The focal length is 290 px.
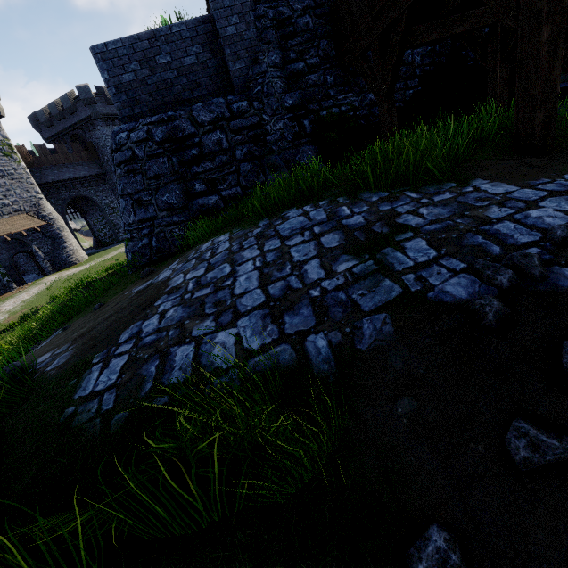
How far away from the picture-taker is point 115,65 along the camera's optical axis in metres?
7.63

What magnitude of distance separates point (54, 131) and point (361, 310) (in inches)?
1926

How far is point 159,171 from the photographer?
7.54 meters

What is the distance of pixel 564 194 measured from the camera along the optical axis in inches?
98.8

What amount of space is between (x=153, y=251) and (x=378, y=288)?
7.06m

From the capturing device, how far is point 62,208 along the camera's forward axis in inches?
1270

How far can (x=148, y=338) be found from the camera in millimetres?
2612

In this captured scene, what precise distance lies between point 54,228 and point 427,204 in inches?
1389

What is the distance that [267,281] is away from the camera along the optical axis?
2795mm

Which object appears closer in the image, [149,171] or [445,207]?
[445,207]

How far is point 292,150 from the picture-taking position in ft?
27.1

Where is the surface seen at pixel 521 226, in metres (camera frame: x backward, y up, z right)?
(-2.26, 0.45, 1.88)

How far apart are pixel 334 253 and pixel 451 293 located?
112 cm

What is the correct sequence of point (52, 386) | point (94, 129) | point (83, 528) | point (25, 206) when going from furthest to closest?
point (94, 129)
point (25, 206)
point (52, 386)
point (83, 528)

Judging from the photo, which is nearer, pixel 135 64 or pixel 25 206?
pixel 135 64

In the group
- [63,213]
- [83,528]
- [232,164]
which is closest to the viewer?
[83,528]

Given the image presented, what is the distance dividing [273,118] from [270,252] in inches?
254

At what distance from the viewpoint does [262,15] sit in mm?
7655

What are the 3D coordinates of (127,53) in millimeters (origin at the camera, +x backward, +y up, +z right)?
(-7573, 6122, -4161)

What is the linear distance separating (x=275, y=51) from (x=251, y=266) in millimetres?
7791

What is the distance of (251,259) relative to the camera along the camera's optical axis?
3280mm

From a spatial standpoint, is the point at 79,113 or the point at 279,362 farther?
the point at 79,113

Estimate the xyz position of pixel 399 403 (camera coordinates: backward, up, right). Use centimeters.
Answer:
(-160, -67, 65)
